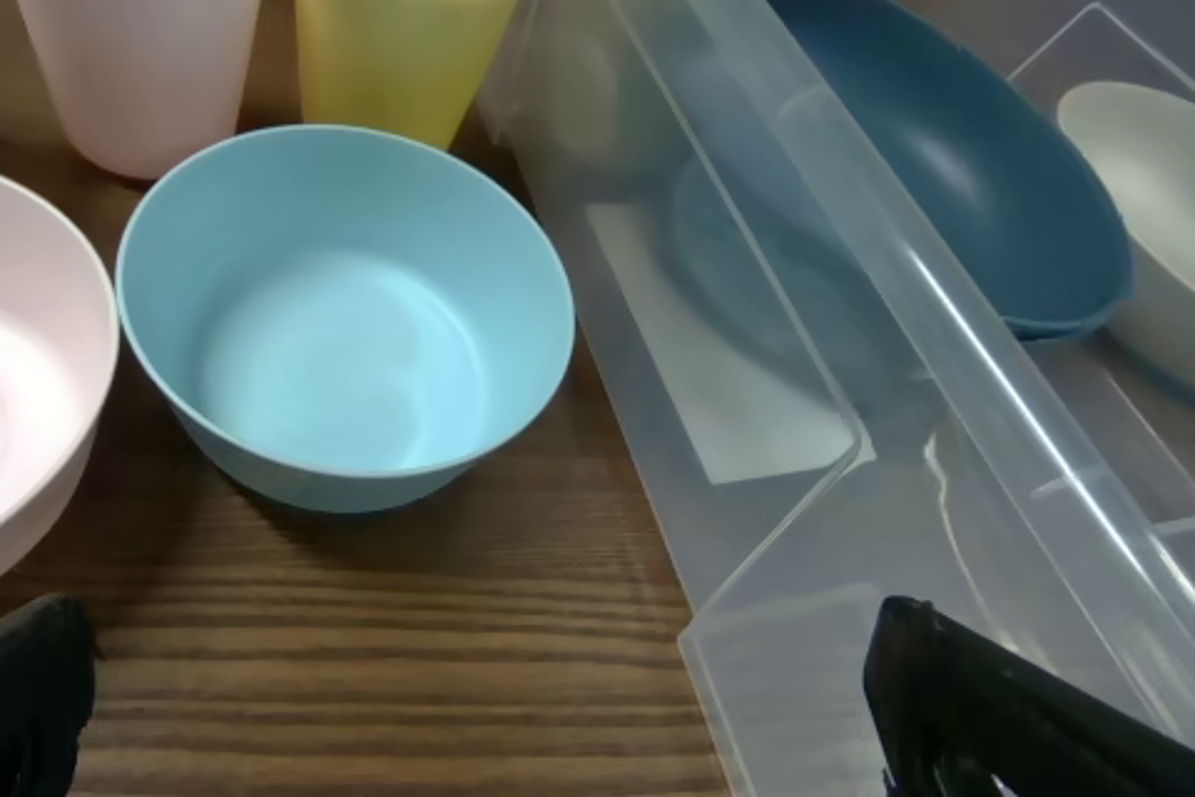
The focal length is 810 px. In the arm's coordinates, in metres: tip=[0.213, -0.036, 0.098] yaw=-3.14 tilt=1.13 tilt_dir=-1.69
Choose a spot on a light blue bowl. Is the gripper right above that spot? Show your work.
Light blue bowl: at (347, 295)
Going straight down, the gripper lands at: (352, 793)
Gap right in the picture ~ -0.019 m
Gap up in the picture ~ 0.145 m
Picture right, in the arm's axes = (cos(yaw), sin(yaw)) = (cos(-3.14), sin(-3.14)) = (-1.000, -0.002)
Picture up, in the arm's axes = (-sin(yaw), cos(yaw)) = (0.002, -1.000)
Move = gap right * picture right + gap up * picture up = -0.019 * (-1.000, -0.002) + 0.145 * (0.002, -1.000) = (0.019, -0.145) m
Goal = tip + move = (0.213, -0.036) + (0.019, -0.145) = (0.232, -0.181) m
Distance to move = sqrt(0.019**2 + (-0.145)**2) = 0.146 m
Lined up (within 0.02 m)? 0.146 >= 0.02, so no
